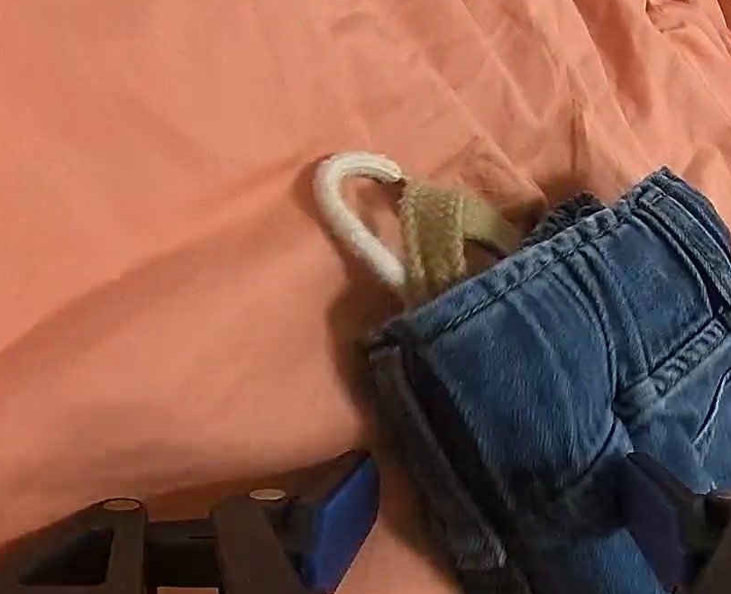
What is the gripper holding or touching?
Nothing clearly; it's open near the jeans

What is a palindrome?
A palindrome is a word or phrase that reads the same forwards and backwards.

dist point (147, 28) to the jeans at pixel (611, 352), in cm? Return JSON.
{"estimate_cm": 12.6}

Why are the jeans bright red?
The jeans aren't red; they're blue denim.

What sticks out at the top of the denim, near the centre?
It's a tan woven strap with a white cord loop at its end.

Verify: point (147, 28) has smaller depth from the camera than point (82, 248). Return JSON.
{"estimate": false}

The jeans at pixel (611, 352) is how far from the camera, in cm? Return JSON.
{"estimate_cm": 14.2}

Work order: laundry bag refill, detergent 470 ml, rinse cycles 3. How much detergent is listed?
470 ml

